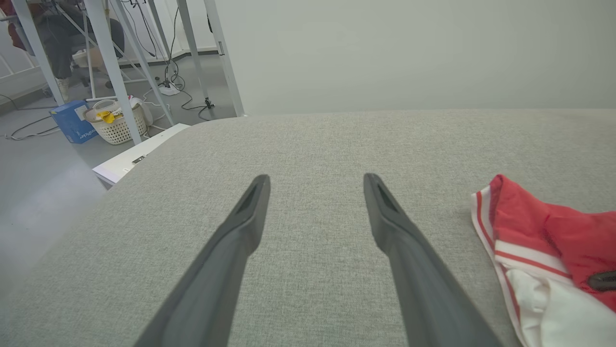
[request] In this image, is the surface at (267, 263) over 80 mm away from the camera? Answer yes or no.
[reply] Yes
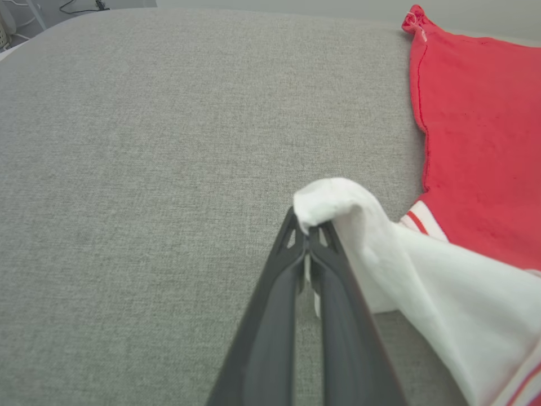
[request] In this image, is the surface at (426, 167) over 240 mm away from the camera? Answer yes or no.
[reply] No
